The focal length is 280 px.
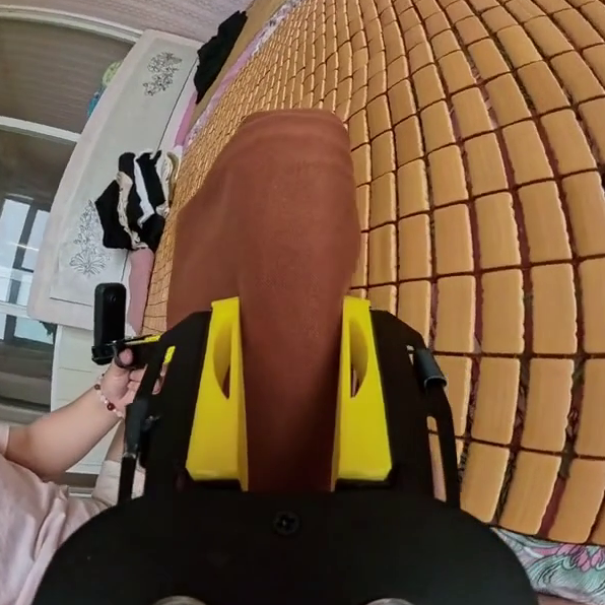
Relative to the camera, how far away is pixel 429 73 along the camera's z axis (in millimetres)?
171

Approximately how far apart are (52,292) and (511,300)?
5.310 ft

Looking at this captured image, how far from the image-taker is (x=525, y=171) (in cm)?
11.7

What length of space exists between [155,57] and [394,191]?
2.129 metres

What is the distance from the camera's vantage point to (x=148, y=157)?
1038 mm

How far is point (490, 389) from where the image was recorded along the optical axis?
0.390 ft

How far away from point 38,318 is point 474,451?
163.9 cm

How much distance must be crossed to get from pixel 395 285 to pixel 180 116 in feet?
5.981

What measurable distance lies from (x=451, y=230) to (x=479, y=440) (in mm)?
114

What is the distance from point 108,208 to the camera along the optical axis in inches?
38.83

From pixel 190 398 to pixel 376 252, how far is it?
161 mm

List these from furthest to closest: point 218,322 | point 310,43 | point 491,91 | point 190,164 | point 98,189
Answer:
point 98,189 → point 190,164 → point 310,43 → point 491,91 → point 218,322

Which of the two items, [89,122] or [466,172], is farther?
[89,122]

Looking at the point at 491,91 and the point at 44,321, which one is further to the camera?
the point at 44,321

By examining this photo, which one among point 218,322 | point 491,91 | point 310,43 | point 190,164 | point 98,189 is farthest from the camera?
point 98,189

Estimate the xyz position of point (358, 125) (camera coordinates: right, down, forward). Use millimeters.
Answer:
(54, -163, 232)

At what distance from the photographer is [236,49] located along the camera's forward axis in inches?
38.81

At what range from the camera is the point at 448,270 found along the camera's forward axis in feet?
0.491

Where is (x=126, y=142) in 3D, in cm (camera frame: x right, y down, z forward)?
(-96.0, -88.2, 124.2)

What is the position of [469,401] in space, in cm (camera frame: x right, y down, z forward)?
(8.5, 5.0, 12.6)

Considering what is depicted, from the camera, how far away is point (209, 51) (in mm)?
1179

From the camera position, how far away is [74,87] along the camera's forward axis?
1.323 meters
